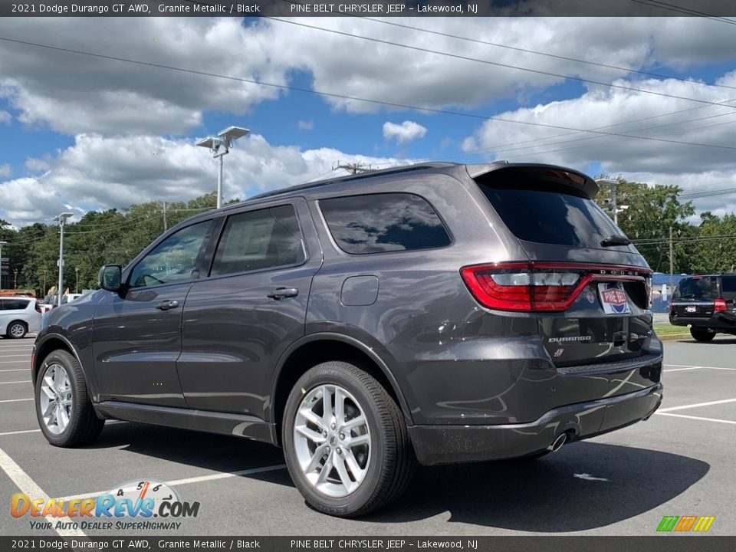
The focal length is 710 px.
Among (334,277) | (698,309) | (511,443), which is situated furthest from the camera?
(698,309)

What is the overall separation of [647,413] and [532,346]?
1130 mm

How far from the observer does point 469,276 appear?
3.49 metres

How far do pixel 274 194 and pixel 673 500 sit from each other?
3.16 meters

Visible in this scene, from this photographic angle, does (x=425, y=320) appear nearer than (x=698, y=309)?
Yes

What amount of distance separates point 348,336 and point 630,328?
1607 mm

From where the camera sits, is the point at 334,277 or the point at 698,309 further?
the point at 698,309

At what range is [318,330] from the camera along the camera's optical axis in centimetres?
388

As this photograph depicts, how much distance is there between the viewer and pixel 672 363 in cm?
1317

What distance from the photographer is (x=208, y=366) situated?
4504 mm

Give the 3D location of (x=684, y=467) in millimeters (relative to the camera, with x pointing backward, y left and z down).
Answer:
(-4992, -2217, 1341)

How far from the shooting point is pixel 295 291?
4.10 m

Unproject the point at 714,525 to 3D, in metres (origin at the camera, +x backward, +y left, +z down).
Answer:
(-3.70, -1.80, 1.30)

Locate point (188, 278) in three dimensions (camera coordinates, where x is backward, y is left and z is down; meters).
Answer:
(-4.95, 1.24, 0.02)

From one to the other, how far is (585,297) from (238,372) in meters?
2.07

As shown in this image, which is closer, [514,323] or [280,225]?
[514,323]

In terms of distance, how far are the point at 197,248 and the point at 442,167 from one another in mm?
1982

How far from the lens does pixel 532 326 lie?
341cm

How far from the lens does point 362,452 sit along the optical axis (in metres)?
3.78

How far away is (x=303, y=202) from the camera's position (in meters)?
4.51

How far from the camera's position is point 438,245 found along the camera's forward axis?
3709mm

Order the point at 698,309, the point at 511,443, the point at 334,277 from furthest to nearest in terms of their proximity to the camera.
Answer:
the point at 698,309
the point at 334,277
the point at 511,443

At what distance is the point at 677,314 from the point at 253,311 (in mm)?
17228
